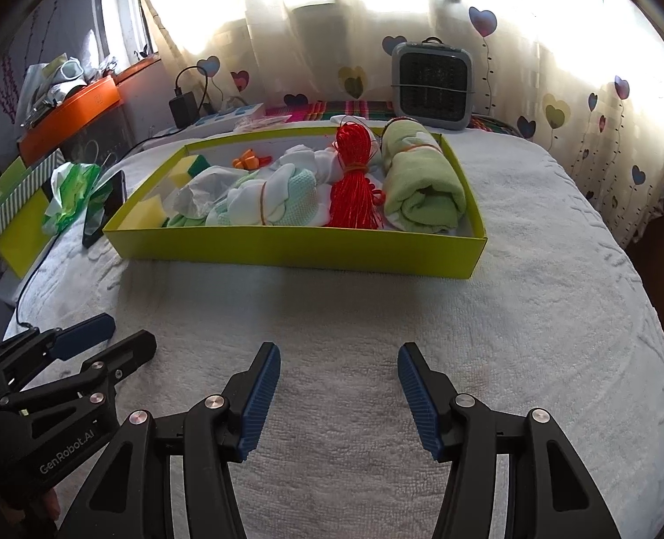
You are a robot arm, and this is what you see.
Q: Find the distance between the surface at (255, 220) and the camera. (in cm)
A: 16cm.
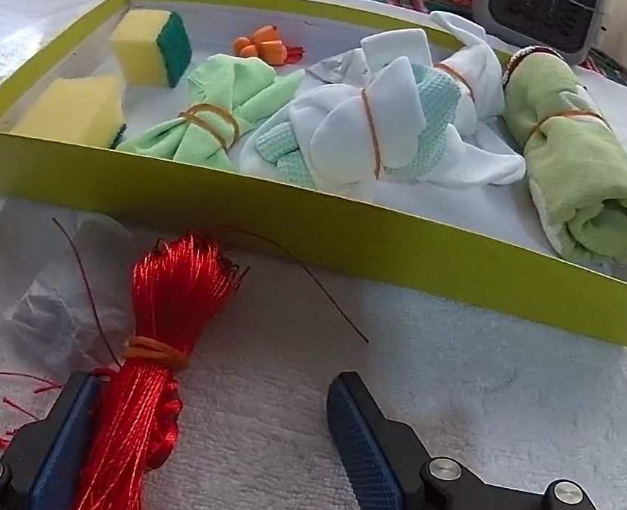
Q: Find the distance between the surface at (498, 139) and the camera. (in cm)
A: 20cm.
